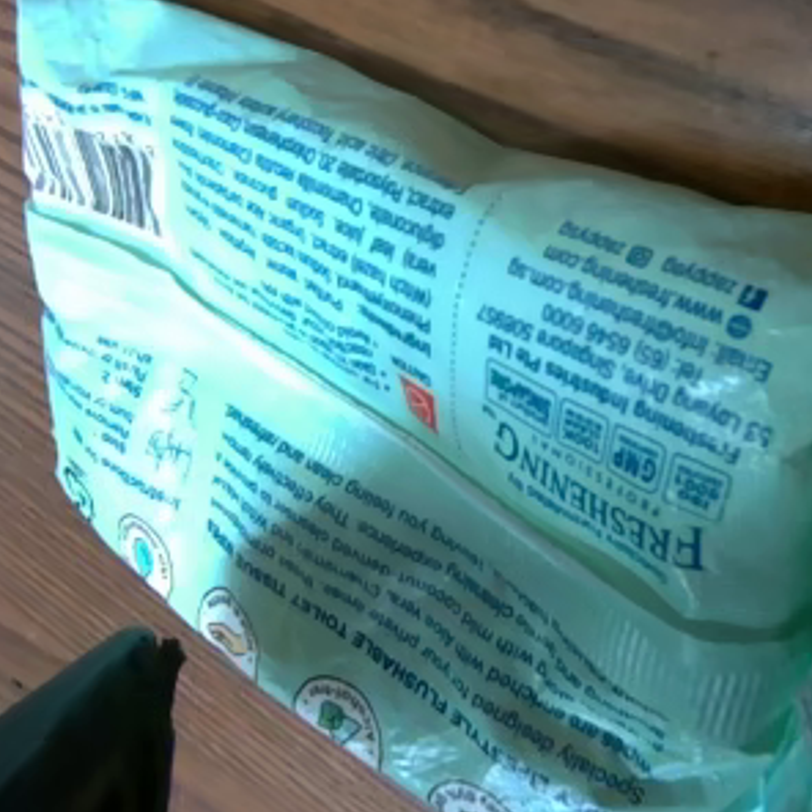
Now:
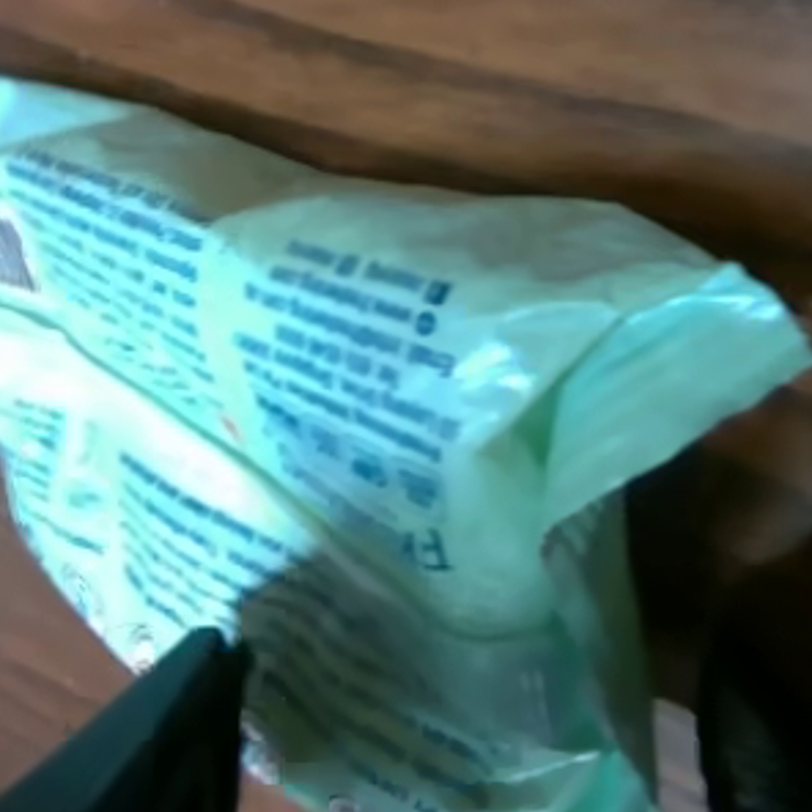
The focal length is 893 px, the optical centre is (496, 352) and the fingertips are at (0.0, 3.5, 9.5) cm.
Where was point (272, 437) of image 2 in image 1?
[496, 416]
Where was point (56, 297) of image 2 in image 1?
[189, 237]
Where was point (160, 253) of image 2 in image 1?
[393, 213]
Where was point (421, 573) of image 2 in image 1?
[664, 570]
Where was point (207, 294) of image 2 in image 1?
[454, 263]
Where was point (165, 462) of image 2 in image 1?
[289, 422]
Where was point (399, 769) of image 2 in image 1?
[545, 759]
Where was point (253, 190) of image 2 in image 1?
[473, 160]
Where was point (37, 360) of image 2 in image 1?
[132, 298]
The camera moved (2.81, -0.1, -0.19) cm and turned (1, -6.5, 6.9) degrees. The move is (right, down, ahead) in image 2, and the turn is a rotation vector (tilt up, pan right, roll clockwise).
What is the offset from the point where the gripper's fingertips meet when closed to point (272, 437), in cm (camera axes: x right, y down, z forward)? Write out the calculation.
In image 1: (496, 416)
Lens distortion: small
Without the rotation = (496, 416) rotated by (-1, 6.5, -6.9) degrees = (606, 426)
Disparity in x = 606 - 272 = 334 px
Pixels from centre = 606 - 496 = 110 px
Depth = (focal length × move right - pixels from centre × move ahead) / disparity = (893 × 2.81 - 110 × (-0.19)) / 334 = (2509.33 - (-20.9)) / 334 = 2530.23 / 334 = 7.6 cm
Right of the camera = (x - centre x) × depth / focal length = (272 - 496) × 7.6 / 893 = -1.9 cm
Down from the camera = (y - centre y) × depth / focal length = (437 - 352) × 7.6 / 893 = 0.7 cm
Offset = (right, down, depth) - fingertips = (-1.9, 0.7, 7.6) - (0.0, 3.5, 9.5) = (-1.9, -2.8, -1.9) cm
Between the fingers? no
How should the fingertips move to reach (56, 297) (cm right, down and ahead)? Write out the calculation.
In image 1: (189, 237)
Lens distortion: small
Without the rotation = (189, 237) rotated by (-1, 6.5, -6.9) degrees = (289, 287)
Disparity in x = 289 - 56 = 233 px
Pixels from centre = 289 - 496 = -207 px
Depth = (focal length × move right - pixels from centre × move ahead) / disparity = (893 × 2.81 - (-207) × (-0.19)) / 233 = (2509.33 - 39.33) / 233 = 2470 / 233 = 10.6 cm
Right of the camera = (x - centre x) × depth / focal length = (56 - 496) × 10.6 / 893 = -5.2 cm
Down from the camera = (y - centre y) × depth / focal length = (297 - 352) × 10.6 / 893 = -0.7 cm
Offset = (right, down, depth) - fingertips = (-5.2, -0.7, 10.6) - (0.0, 3.5, 9.5) = (-5.2, -4.2, 1.1) cm
Between the fingers? no
